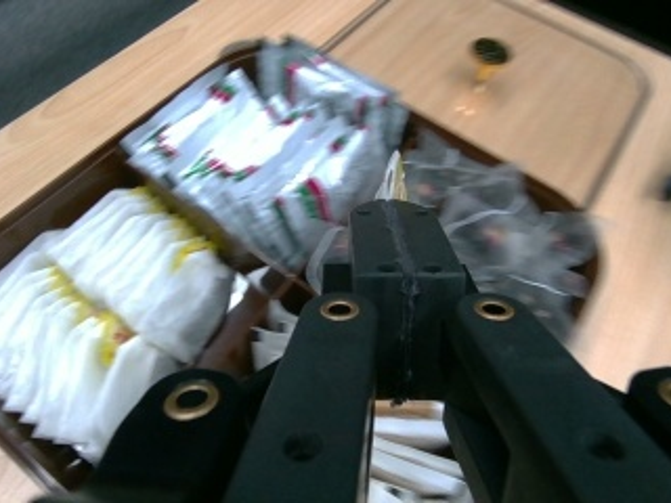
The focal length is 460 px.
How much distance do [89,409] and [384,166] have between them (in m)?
0.19

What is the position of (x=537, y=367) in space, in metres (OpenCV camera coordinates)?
(0.029, 0.016, 0.063)

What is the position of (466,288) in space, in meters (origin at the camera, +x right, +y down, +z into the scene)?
(0.027, 0.008, 0.093)

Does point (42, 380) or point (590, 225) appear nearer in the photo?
point (42, 380)

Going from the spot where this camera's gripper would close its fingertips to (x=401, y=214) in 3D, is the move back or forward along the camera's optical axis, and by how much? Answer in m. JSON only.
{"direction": "forward", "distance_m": 0.025}

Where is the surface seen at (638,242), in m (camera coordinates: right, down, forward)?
(0.213, -0.007, 0.308)

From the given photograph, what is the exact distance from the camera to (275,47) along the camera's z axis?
10.90 inches

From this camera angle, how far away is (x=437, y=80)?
374mm

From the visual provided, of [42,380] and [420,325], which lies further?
[42,380]

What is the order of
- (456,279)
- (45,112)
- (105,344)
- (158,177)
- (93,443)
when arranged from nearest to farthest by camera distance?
(456,279) < (93,443) < (105,344) < (158,177) < (45,112)

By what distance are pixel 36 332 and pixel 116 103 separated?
0.652ft

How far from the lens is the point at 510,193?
0.24 metres

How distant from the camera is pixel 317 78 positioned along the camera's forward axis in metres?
0.27

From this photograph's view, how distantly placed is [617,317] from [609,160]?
0.13 metres

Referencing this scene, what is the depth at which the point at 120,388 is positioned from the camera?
21.8 centimetres

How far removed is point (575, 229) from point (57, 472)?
263mm

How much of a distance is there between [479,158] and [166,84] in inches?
9.88

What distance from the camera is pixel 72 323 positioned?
229 millimetres

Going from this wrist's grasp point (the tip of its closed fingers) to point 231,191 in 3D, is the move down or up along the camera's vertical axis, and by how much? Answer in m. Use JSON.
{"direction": "up", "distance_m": 0.033}

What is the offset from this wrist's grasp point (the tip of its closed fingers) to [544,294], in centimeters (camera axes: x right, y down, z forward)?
(8.5, 1.8, 10.1)

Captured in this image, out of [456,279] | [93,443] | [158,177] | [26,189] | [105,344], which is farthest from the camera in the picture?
[26,189]

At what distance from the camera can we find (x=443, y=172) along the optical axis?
0.25 m

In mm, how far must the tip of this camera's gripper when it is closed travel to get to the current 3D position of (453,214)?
141

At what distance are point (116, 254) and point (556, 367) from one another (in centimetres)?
23.1

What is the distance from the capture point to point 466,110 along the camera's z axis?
36.0cm

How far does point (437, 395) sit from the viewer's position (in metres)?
0.09
